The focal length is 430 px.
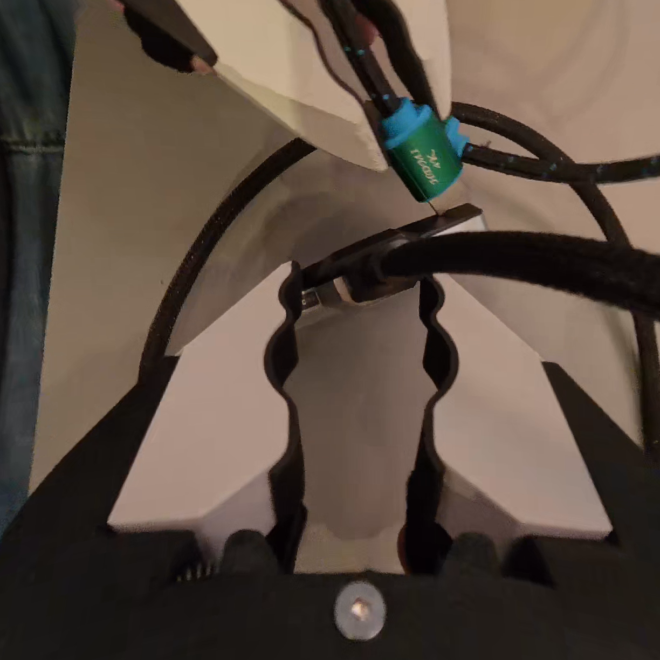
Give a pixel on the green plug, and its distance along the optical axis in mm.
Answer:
(424, 159), 134 mm

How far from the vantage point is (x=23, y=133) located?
24.8 centimetres

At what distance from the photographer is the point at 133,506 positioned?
0.222 feet

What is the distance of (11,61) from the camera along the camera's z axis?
25.2cm

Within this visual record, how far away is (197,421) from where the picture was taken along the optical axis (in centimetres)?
8.0

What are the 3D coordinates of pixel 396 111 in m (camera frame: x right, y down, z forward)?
(0.021, -0.067, 0.128)

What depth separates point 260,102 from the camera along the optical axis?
0.121 meters

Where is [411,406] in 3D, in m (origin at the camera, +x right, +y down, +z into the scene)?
(0.037, 0.032, 0.187)

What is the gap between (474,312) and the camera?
107 mm

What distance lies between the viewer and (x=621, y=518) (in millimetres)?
62

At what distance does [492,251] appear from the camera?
0.065 meters
